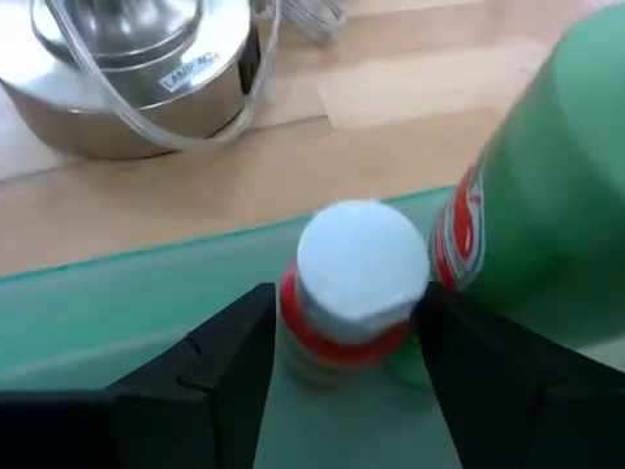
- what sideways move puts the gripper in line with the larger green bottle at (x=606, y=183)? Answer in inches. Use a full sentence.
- The off-center distance of the larger green bottle at (x=606, y=183) from the gripper centerline is 1.2 in to the right.
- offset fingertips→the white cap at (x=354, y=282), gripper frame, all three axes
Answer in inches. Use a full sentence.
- The fingertips will meet the white cap at (x=354, y=282) after a gripper-frame move of 0.1 in to the left, 0.5 in up and 0.6 in back.
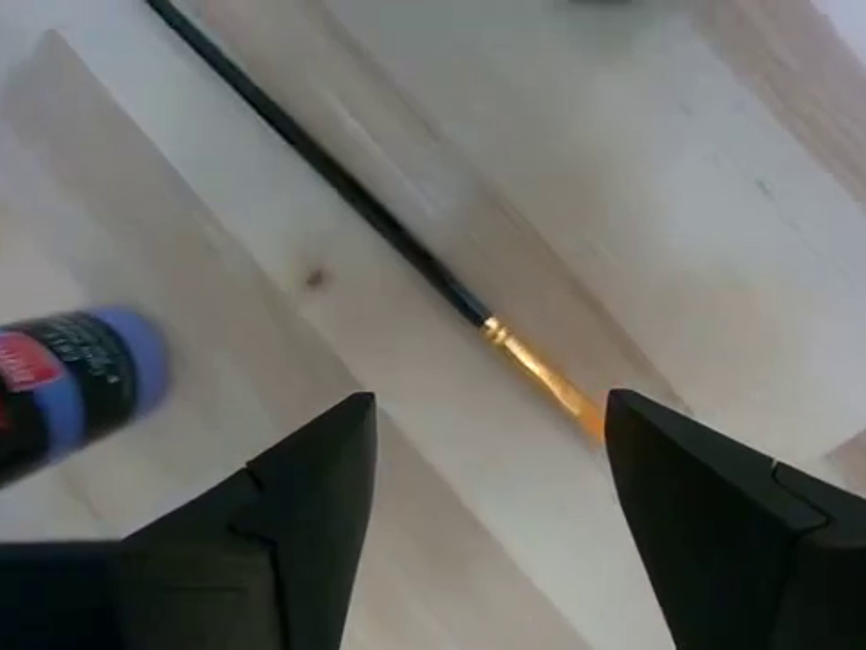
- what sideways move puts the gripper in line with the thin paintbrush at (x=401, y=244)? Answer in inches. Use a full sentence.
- The off-center distance of the thin paintbrush at (x=401, y=244) from the gripper centerline is 0.9 in to the left.
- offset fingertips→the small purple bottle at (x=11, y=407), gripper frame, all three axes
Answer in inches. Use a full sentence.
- The fingertips will meet the small purple bottle at (x=11, y=407) after a gripper-frame move of 3.8 in to the left, 0.0 in up and 0.1 in forward.
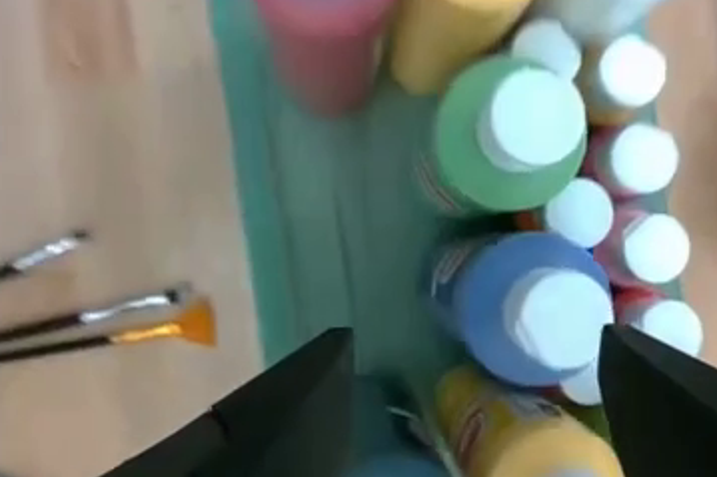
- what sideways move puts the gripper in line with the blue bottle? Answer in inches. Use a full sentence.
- The off-center distance of the blue bottle from the gripper centerline is 0.6 in to the right.
